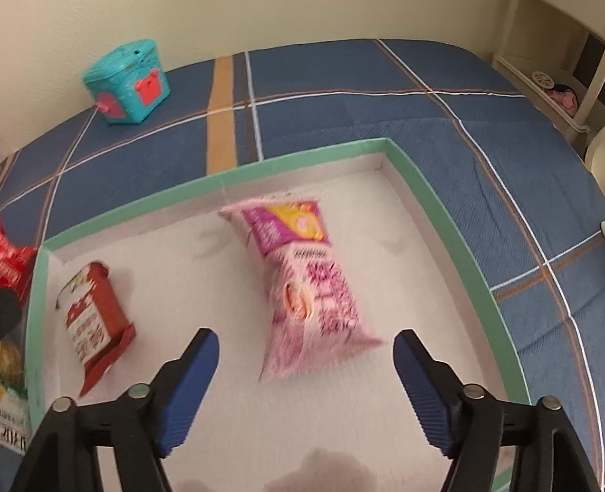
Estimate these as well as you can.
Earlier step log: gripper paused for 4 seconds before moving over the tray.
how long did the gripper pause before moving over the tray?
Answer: 4 seconds
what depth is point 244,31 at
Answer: 33.0 centimeters
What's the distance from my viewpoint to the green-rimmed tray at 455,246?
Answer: 16.0 centimeters
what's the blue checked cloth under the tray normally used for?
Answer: It's normally used to cover and protect a surface such as a table.
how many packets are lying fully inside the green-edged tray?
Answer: There are two packets inside the tray.
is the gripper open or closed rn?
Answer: The gripper is open.
